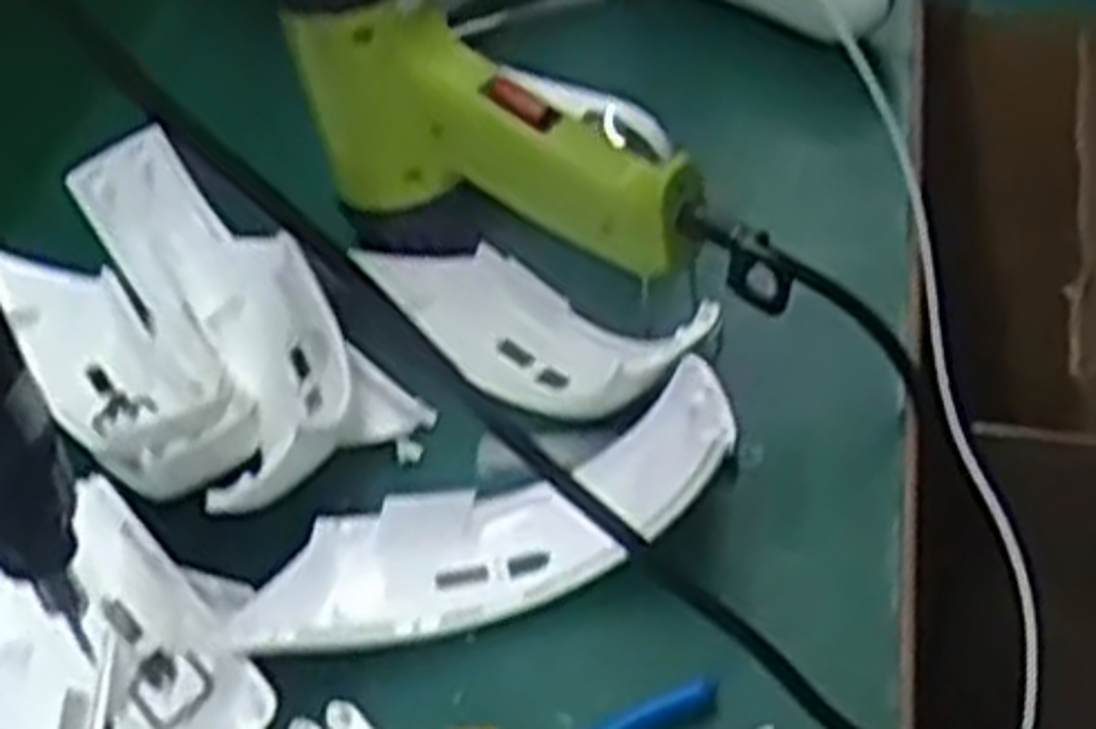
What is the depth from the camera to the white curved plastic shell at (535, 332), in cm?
51.2
